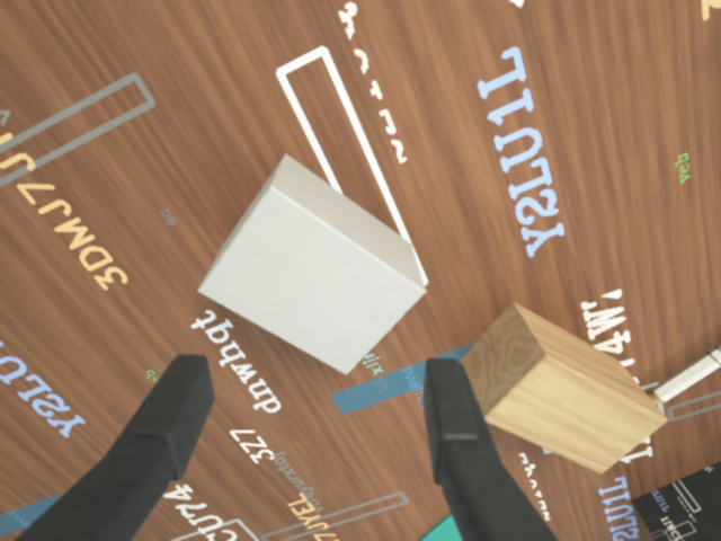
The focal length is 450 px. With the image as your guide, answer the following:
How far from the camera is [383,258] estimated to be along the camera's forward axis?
184 millimetres

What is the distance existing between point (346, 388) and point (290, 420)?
0.149ft

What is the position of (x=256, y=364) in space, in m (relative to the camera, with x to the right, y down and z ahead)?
(-0.062, 0.056, 0.265)

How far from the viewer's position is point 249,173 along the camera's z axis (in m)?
0.21

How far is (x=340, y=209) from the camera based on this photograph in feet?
0.65

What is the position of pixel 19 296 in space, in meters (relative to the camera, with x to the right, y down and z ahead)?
(-0.182, 0.014, 0.239)

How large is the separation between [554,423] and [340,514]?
0.619 feet

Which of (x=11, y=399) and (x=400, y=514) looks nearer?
(x=11, y=399)

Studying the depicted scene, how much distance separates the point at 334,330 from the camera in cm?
19.4

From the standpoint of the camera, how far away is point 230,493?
320 millimetres

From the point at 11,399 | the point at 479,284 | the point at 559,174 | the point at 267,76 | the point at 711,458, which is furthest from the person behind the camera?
the point at 711,458

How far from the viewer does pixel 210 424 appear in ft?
0.94

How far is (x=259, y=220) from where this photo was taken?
0.555 ft

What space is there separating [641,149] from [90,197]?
0.26 m

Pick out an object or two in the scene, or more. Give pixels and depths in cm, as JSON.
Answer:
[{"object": "pencil", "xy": [686, 375], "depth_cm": 27.1}, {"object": "block", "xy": [314, 268], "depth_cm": 18.0}]

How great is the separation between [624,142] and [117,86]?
0.23 meters

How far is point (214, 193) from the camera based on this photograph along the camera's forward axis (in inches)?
8.47

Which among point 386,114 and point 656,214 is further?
point 656,214
